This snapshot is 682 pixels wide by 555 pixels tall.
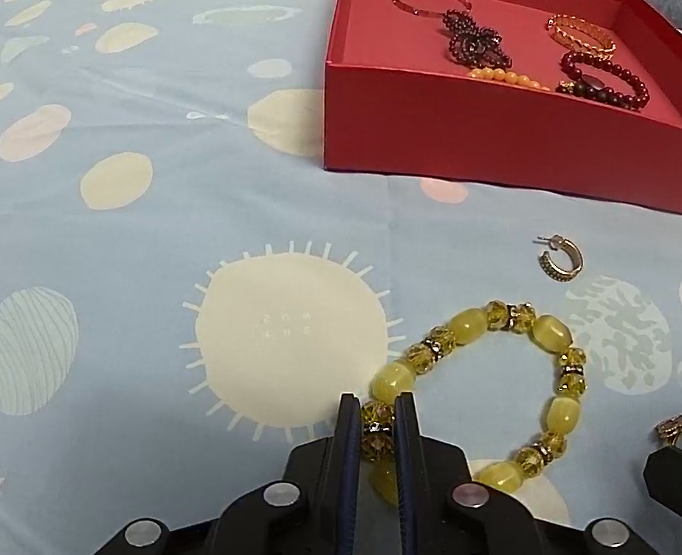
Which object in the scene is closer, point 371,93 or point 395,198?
point 371,93

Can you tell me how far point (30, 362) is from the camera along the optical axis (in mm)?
128

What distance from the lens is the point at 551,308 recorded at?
14.9 centimetres

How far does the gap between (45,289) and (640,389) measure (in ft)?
0.721

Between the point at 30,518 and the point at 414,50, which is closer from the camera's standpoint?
the point at 30,518

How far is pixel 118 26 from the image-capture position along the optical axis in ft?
0.876

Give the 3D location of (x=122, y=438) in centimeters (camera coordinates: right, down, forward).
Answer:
(-6.6, 4.7, 11.8)

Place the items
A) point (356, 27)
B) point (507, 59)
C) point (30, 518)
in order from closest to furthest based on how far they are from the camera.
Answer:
point (30, 518) → point (507, 59) → point (356, 27)

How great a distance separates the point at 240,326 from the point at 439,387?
6.5 cm

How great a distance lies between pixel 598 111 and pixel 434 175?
72 millimetres

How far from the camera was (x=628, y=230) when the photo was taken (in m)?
0.173

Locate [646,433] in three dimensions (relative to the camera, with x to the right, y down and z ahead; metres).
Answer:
(0.103, 0.053, 0.122)

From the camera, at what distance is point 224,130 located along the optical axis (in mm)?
194

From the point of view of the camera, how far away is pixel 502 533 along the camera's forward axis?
0.065 meters

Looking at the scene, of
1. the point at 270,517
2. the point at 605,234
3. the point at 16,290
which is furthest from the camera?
the point at 605,234

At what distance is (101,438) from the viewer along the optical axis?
0.385ft

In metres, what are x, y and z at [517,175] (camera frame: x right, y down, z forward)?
(0.072, -0.043, 0.175)

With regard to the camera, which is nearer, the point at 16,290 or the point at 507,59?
the point at 16,290

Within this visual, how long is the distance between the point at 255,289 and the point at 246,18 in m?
0.217

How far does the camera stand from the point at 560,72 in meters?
0.250

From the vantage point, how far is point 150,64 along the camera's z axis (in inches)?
9.08

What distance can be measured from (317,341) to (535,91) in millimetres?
113
